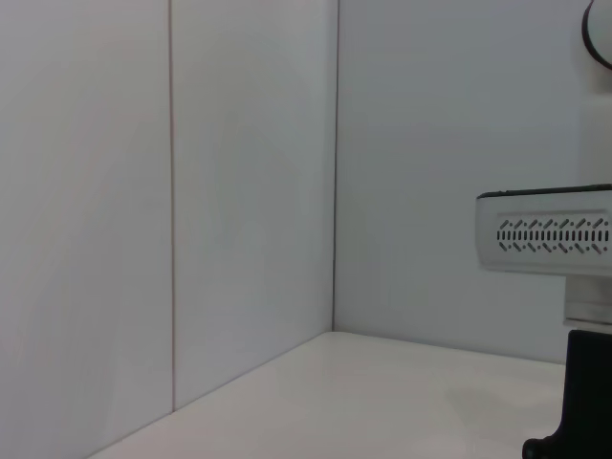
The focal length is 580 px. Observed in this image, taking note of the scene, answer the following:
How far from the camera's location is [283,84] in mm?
779

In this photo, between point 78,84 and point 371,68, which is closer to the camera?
point 78,84

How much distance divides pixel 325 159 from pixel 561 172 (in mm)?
335

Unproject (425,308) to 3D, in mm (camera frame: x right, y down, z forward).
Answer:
(192, 117, 894)

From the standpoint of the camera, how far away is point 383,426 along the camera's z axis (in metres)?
0.587

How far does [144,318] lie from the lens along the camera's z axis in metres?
0.570

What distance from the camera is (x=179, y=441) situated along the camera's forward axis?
54.9cm

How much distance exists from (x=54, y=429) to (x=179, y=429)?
0.418ft

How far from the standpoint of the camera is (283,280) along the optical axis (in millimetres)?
812

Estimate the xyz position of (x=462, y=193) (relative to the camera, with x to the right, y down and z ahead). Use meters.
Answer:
(0.236, -0.056, 0.849)

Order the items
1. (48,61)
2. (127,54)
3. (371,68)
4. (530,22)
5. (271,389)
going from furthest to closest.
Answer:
(371,68) → (530,22) → (271,389) → (127,54) → (48,61)

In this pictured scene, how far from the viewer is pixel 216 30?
64.3cm

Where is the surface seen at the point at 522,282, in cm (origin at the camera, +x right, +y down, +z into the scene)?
(31.3, 7.1, 82.4)

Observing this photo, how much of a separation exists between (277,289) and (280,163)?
0.567ft

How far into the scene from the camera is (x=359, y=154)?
3.013 feet

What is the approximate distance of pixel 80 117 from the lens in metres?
0.489

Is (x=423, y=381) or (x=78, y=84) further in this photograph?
(x=423, y=381)

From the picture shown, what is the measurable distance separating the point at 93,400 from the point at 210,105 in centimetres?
32.4

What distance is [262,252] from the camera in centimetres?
75.8

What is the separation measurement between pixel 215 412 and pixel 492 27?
0.618 m

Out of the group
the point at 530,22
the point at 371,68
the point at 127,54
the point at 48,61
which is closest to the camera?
the point at 48,61

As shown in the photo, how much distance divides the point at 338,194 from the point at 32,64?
56.6cm

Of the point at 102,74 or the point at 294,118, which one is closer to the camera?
the point at 102,74
